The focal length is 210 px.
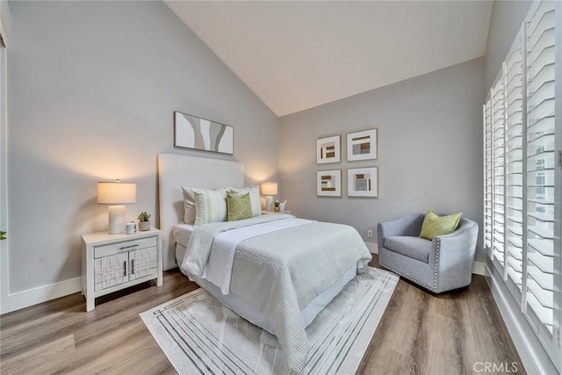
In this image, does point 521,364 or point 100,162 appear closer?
point 521,364

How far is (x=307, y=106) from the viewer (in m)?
4.11

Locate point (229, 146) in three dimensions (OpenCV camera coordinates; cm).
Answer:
(-90, -72, 367)

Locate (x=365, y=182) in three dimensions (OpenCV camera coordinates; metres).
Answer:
(1.40, -0.09, 3.46)

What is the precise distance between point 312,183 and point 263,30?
2584 millimetres

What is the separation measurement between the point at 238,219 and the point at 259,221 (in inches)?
16.1

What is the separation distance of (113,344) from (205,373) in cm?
77

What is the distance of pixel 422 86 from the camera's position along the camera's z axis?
9.78ft

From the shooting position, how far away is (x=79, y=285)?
88.4 inches

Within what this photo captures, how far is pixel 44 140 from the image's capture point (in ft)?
6.77

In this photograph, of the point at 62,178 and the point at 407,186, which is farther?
the point at 407,186

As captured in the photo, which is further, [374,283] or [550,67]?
[374,283]

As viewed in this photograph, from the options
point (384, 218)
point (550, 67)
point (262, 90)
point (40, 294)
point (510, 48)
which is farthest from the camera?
point (262, 90)

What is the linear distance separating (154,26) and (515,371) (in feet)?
15.6

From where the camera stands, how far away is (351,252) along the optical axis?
2.15 metres

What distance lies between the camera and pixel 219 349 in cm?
142

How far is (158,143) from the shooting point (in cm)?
287

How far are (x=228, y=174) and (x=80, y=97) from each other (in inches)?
77.9

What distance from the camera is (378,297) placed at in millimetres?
2062

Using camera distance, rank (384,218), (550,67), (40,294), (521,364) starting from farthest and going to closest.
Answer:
1. (384,218)
2. (40,294)
3. (521,364)
4. (550,67)

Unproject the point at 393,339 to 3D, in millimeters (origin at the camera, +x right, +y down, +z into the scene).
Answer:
(811, 1092, 1511)

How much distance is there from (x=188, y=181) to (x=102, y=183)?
101 centimetres

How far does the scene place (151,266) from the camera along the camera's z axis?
2311 millimetres
